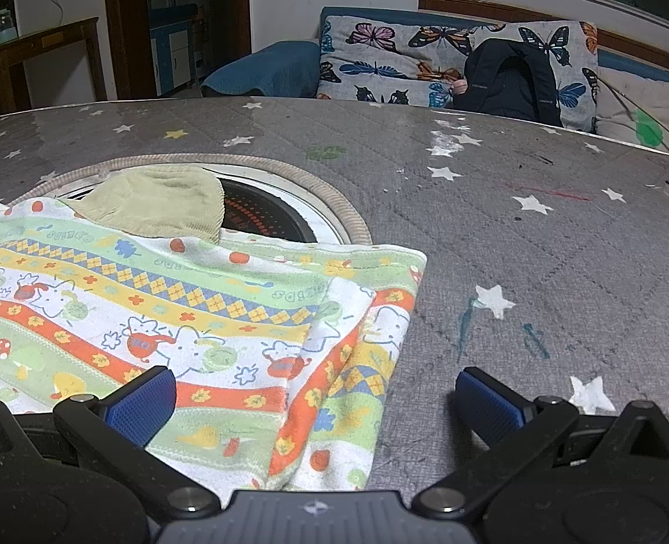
The surface at (x=596, y=54) and the surface at (x=300, y=407) are 191 centimetres apart.
The surface at (x=4, y=160) and the surface at (x=177, y=479) are 46 centimetres apart.
The surface at (x=275, y=13) and the surface at (x=137, y=42) are 94 centimetres apart.
From the lens, the surface at (x=300, y=407) is about 14 centimetres away.
The depth of the surface at (x=4, y=160) is 34 centimetres.
